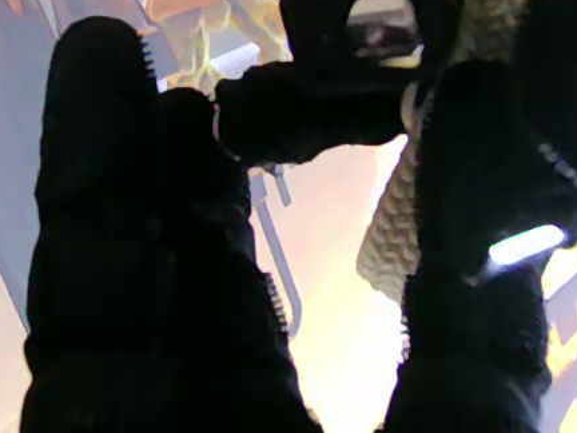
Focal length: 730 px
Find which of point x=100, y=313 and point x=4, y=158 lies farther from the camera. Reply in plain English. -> Point x=4, y=158 is further.
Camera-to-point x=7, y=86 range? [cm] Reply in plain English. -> I'd estimate 40.2 cm.
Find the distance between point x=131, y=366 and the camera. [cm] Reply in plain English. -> Approximately 9.2 cm.
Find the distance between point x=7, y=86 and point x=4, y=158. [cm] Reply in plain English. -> About 4.2 cm.
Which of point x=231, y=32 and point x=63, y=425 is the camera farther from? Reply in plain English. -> Point x=231, y=32 is deeper.
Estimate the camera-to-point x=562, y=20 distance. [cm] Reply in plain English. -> Estimated at 7.7 cm.
